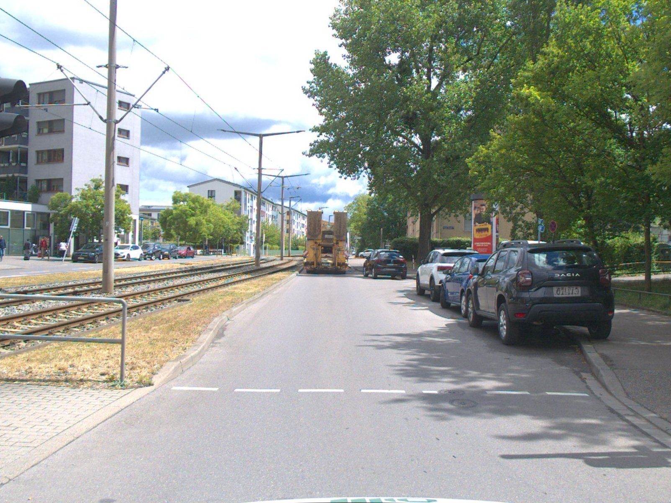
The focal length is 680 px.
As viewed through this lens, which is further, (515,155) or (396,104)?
(396,104)

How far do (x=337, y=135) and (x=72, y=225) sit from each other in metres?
25.6

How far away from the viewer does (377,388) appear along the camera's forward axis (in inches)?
305

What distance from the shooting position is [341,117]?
138 ft

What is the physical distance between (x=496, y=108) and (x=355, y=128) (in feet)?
30.5

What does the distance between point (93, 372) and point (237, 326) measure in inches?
221

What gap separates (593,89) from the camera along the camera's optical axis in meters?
18.6

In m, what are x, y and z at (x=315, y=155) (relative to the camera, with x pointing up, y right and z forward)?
(6.03, -1.27, 44.47)

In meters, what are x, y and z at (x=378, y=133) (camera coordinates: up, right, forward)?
(7.31, 2.82, 43.95)

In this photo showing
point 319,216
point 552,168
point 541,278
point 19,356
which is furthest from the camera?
point 319,216

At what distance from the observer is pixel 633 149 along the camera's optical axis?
21.1m

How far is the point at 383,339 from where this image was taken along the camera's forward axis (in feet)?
38.7

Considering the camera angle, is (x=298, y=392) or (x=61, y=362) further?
(x=61, y=362)

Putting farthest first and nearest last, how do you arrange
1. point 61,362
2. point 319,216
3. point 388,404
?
point 319,216
point 61,362
point 388,404

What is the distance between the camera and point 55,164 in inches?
2660

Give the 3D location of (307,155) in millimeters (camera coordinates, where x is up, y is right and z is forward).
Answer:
(6043, -1837, 44523)

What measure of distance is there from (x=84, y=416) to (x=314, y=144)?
38737mm

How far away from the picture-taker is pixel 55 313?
16.0 metres

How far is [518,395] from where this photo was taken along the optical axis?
7339 mm

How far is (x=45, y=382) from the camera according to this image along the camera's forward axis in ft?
24.5

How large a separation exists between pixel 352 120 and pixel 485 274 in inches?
1204

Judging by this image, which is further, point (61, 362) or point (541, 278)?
point (541, 278)

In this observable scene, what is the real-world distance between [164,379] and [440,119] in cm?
3456
